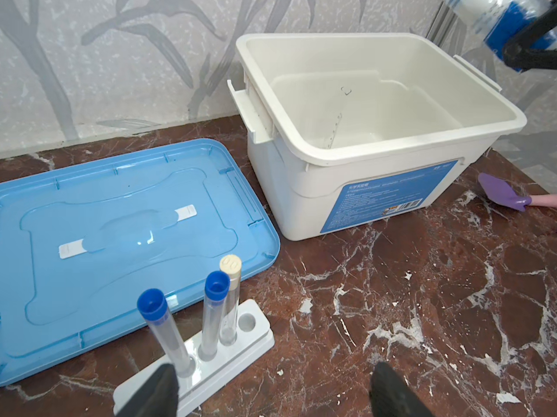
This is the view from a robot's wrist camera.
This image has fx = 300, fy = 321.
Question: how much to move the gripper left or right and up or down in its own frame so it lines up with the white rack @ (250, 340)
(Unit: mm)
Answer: 21 to the left, 143 down

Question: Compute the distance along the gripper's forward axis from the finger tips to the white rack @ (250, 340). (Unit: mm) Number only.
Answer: 140

